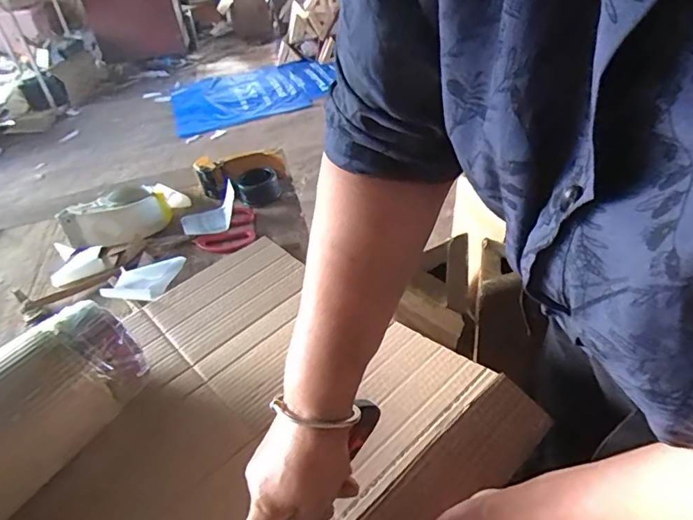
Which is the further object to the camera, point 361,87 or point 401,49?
point 361,87

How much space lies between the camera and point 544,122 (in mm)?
211

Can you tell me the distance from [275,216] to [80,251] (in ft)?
1.049

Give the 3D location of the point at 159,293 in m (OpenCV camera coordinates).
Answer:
(-0.275, 0.049, 0.734)

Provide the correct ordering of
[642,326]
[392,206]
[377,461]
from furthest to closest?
[377,461], [392,206], [642,326]

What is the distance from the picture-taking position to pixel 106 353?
52.4 cm

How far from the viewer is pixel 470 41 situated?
22.6 cm

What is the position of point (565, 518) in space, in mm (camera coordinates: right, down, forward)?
(145, 171, 325)

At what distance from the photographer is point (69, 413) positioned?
49.1 cm

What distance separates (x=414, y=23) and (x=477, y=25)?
0.045 meters

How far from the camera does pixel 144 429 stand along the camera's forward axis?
1.842ft

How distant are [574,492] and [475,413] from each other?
0.508 ft

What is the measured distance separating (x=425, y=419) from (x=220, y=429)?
0.227m

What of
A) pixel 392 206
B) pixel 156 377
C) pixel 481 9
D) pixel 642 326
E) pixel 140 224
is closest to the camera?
pixel 642 326

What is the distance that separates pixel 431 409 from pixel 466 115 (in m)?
0.332

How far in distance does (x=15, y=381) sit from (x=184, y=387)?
181 millimetres

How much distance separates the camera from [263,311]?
687 millimetres

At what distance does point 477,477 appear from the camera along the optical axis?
45.6 cm

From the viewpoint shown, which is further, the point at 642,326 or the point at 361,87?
the point at 361,87

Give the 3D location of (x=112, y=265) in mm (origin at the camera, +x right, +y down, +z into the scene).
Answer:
(-380, 10, 812)

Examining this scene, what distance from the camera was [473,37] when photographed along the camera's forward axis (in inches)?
8.84

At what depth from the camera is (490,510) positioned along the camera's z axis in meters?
0.366

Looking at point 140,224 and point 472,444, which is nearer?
point 472,444
